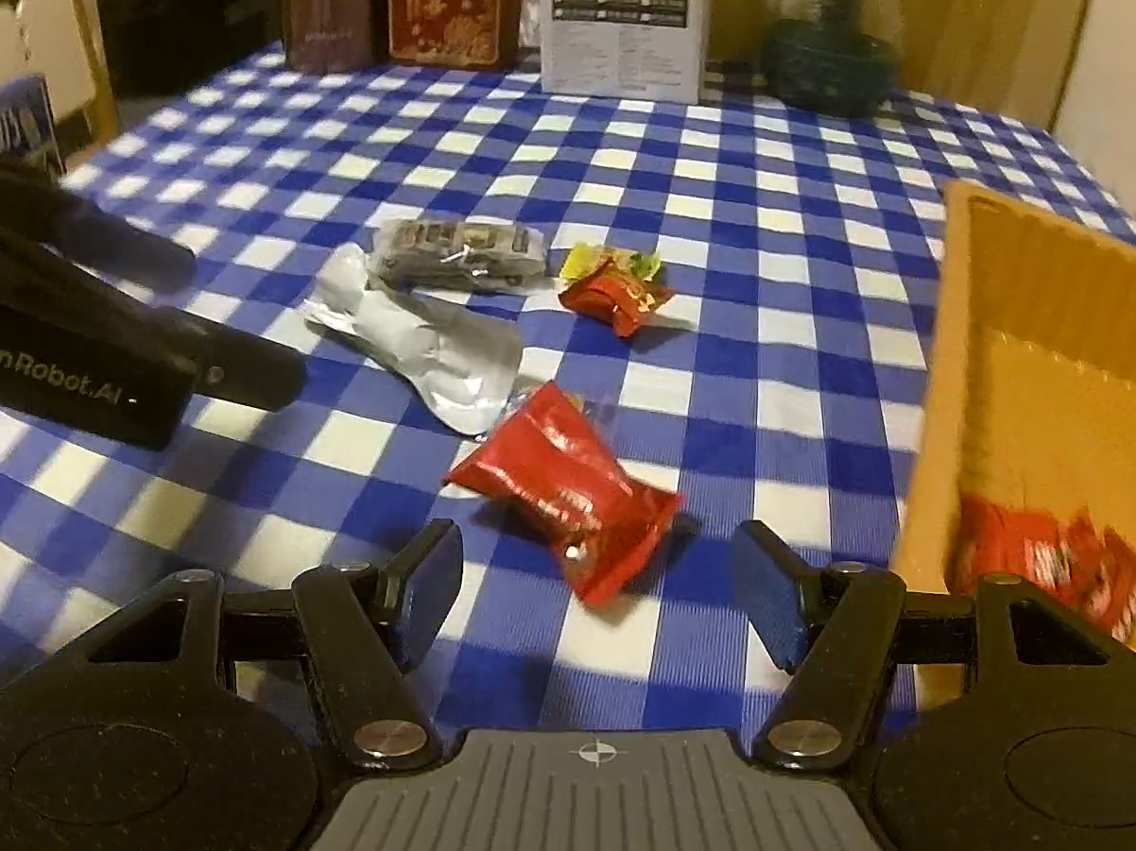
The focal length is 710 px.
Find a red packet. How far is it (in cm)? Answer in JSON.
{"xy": [542, 460], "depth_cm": 22.0}
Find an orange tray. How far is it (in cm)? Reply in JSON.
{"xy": [1094, 374], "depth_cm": 30.5}
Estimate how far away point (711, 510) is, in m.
0.237
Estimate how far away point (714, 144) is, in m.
0.487
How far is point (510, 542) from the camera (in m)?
0.223
